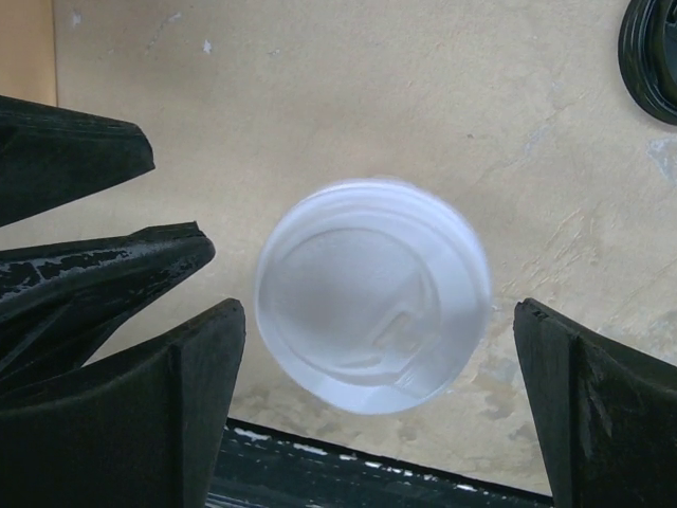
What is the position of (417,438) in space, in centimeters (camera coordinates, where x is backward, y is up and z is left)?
(-31.7, -13.0, -5.6)

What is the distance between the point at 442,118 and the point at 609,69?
0.309 ft

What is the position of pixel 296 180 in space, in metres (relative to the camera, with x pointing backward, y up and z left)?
(-0.275, 0.043, 0.024)

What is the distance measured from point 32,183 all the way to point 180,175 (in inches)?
6.65

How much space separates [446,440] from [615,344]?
9.58 inches

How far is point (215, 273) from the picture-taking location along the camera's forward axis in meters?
0.297

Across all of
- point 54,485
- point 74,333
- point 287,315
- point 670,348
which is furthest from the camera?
point 670,348

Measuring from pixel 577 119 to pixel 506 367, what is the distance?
0.526 ft

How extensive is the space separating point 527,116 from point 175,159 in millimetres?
204

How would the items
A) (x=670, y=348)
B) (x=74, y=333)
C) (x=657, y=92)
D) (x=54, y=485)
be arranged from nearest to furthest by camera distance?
(x=54, y=485) < (x=74, y=333) < (x=657, y=92) < (x=670, y=348)

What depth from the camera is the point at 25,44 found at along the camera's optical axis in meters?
0.245

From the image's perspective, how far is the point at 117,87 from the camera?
10.70 inches

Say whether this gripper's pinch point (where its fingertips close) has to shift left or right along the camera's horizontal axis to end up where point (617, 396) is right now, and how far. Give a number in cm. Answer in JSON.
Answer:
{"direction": "right", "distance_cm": 3.8}

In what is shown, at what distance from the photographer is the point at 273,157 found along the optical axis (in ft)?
0.894

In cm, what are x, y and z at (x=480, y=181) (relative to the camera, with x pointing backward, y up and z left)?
(-26.2, 4.2, -8.3)

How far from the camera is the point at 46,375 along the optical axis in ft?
0.360

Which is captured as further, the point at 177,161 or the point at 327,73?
the point at 177,161

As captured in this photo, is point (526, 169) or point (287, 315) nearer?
point (287, 315)

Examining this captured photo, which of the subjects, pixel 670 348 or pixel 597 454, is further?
pixel 670 348

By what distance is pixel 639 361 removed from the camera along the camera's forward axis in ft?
0.289

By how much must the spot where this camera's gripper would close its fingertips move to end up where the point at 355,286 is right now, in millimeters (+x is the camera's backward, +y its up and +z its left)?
(8, 8, 8)

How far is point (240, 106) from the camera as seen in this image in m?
0.267

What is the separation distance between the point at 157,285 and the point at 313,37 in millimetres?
187

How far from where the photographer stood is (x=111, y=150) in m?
0.122

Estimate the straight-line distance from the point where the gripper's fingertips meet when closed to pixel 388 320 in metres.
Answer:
0.007

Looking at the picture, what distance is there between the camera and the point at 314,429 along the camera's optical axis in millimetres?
323

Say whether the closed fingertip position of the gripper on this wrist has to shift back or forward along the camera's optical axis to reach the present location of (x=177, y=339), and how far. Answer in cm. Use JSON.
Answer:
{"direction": "back", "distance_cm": 3.9}
